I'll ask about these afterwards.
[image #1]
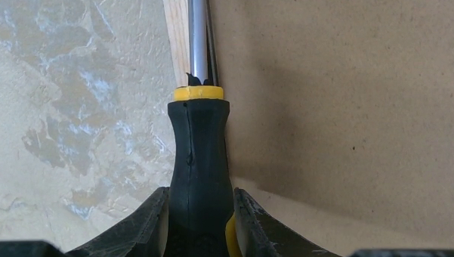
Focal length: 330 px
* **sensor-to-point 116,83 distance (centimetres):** 17.9
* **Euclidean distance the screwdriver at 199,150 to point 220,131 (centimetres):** 1.1
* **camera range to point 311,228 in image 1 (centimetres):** 15.8
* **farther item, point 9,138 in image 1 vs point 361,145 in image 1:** point 9,138 in image 1
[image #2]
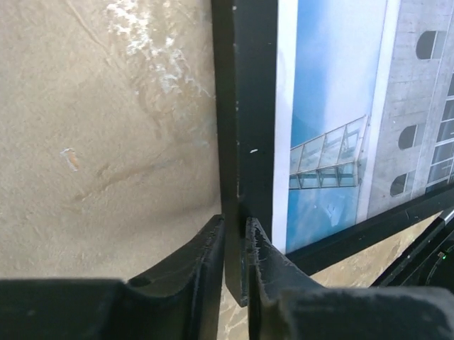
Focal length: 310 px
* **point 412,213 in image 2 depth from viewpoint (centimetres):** 22.8
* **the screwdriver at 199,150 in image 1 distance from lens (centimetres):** 11.8
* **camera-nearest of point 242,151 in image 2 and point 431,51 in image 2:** point 242,151 in image 2
